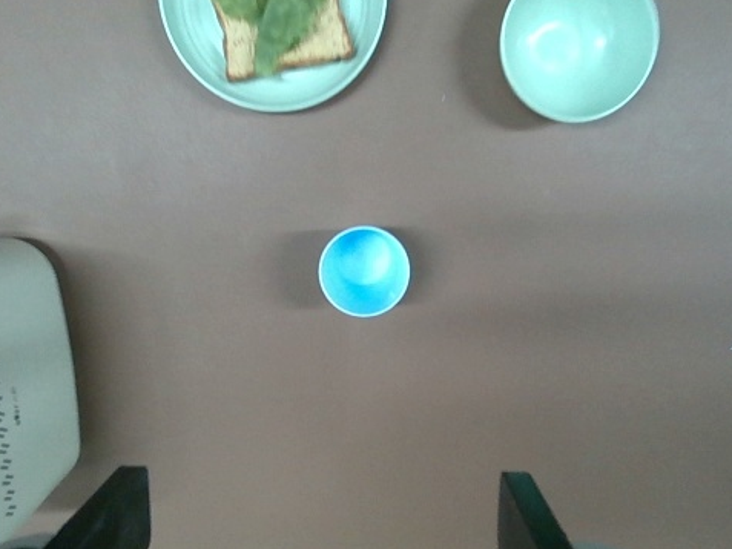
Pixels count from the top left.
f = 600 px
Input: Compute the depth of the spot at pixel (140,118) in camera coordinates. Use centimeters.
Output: 55.2
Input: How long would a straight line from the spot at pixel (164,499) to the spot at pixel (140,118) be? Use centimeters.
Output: 38.8
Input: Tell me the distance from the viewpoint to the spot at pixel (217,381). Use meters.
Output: 0.599
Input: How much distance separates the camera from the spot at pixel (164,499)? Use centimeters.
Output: 61.9
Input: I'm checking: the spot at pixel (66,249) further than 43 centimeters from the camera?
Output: yes
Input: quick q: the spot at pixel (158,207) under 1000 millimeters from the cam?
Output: yes
